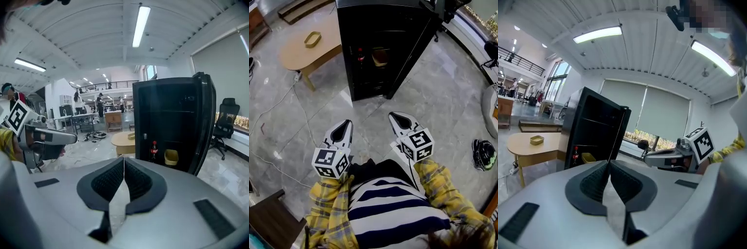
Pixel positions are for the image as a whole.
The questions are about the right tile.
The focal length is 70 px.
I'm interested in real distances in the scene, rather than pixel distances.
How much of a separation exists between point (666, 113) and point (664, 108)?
165mm

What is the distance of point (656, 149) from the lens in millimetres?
2448

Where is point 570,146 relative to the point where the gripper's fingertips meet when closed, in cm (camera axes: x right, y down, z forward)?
(-27.7, 7.2, 23.3)

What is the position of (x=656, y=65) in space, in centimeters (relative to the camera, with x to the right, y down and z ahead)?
(107.6, -173.6, 178.5)

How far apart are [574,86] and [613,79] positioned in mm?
1971

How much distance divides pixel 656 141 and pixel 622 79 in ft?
8.194

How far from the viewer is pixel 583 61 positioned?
7.009 feet

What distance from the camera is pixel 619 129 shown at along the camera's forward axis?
1.972ft

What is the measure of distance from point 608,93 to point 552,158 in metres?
2.695

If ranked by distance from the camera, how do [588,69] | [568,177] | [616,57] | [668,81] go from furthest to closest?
[588,69] → [668,81] → [616,57] → [568,177]

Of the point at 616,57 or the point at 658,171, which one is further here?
the point at 616,57

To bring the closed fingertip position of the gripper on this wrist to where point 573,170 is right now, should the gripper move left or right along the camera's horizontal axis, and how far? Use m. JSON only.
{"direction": "left", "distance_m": 0.041}

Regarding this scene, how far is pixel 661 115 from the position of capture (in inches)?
92.93

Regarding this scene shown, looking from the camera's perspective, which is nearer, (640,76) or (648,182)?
(648,182)

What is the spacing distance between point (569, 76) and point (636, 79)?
11.306 feet

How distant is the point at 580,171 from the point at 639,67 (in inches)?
113.95

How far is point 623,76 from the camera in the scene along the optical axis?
246.7cm

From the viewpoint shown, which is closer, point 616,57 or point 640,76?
point 616,57

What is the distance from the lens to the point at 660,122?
7.773ft

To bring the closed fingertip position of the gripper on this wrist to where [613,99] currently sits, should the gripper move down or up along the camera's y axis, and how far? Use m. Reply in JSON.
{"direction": "up", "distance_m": 0.977}

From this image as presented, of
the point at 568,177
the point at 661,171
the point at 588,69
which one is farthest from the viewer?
the point at 588,69

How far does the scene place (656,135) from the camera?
2.396m

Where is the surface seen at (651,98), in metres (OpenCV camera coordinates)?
(1.006, -0.897, 2.426)

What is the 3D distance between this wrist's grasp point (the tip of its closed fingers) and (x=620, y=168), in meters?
0.028

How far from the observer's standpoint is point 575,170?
6.4cm

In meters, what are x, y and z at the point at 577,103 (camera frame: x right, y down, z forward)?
(-0.232, -0.114, 0.336)

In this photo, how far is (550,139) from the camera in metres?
0.664
